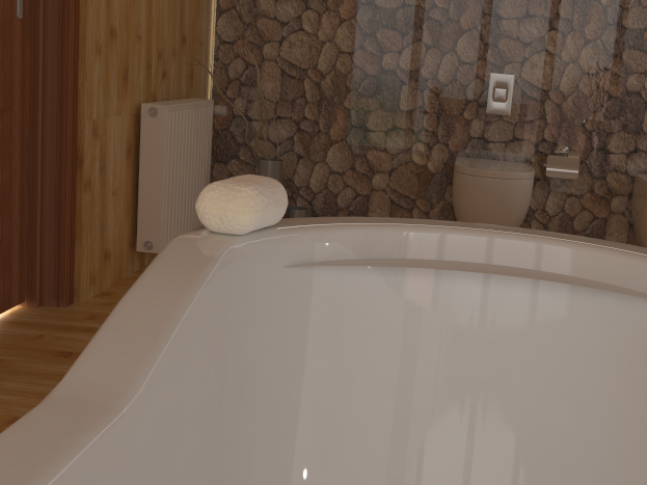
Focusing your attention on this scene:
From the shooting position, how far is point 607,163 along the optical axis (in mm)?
4427

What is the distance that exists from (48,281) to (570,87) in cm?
257

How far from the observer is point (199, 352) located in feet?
3.75

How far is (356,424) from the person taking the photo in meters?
1.46

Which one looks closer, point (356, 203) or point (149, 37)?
point (149, 37)

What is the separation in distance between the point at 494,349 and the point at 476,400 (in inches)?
3.5

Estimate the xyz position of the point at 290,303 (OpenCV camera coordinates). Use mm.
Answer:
(-49, 91, 1383)

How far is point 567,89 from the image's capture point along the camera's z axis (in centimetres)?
439

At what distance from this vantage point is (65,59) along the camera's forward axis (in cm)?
315

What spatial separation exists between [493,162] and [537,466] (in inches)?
121

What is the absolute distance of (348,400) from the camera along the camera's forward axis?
4.78ft

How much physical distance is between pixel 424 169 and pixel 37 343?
2.26 metres

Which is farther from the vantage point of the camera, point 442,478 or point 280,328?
point 442,478

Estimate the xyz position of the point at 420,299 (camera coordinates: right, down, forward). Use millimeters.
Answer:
(156, 92, 1480)

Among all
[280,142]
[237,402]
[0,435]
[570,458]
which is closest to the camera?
[0,435]

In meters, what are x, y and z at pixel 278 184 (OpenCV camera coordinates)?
(-0.06, -0.09, 1.36)

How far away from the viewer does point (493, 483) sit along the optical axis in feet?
4.80

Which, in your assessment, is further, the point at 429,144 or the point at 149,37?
the point at 429,144

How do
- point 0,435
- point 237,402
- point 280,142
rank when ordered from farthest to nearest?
1. point 280,142
2. point 237,402
3. point 0,435

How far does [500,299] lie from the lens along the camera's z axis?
4.83ft

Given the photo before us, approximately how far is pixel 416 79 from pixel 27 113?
2.00m

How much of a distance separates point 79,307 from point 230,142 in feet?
5.29

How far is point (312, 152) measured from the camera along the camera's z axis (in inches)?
183
